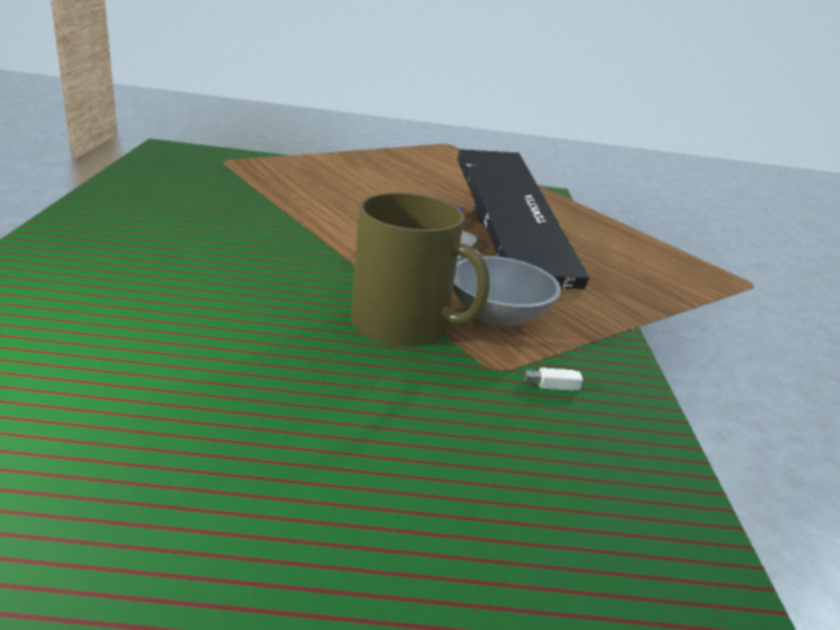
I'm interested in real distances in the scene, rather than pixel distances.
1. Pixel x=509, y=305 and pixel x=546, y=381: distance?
~8 centimeters
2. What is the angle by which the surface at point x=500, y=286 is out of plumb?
~44°
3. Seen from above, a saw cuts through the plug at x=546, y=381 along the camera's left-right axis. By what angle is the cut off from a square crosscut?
~83°
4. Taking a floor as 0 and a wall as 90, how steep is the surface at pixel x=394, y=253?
~90°
